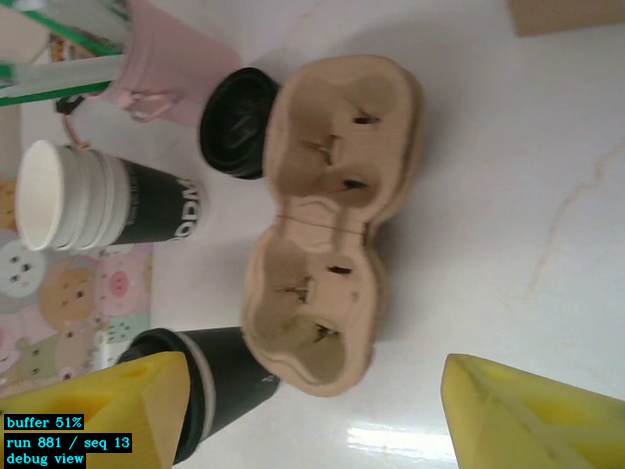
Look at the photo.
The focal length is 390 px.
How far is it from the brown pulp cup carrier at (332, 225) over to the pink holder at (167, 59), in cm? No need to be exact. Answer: about 20 cm
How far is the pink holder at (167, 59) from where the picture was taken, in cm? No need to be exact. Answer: about 31 cm
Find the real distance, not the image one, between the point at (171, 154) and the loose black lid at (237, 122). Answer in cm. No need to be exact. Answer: about 14 cm
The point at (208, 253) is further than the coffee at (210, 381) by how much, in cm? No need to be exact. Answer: about 15 cm
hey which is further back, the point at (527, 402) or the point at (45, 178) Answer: the point at (45, 178)
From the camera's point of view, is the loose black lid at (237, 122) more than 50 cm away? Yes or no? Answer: no
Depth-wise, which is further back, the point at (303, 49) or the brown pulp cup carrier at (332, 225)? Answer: the point at (303, 49)
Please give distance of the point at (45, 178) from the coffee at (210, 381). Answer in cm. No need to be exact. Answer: about 22 cm
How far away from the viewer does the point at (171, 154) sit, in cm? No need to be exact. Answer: about 44 cm
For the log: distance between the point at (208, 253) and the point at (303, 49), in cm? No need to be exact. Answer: about 22 cm
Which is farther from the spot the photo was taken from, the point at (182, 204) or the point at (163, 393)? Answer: the point at (182, 204)
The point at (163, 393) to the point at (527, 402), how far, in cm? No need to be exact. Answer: about 7 cm
